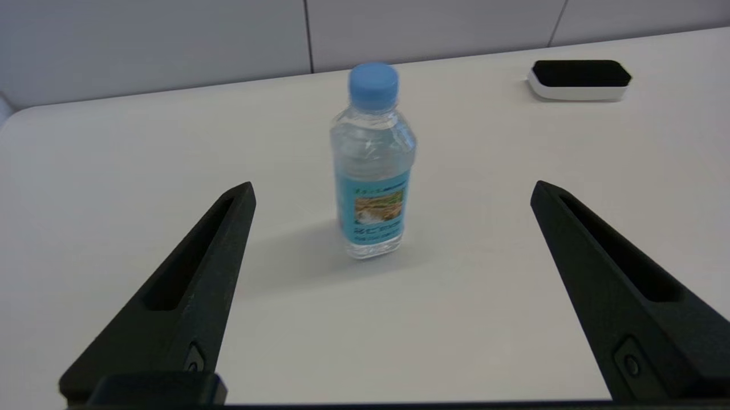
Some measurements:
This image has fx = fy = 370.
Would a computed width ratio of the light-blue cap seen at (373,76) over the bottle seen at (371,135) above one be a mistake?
Yes.
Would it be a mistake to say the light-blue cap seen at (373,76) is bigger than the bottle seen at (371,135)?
Yes.
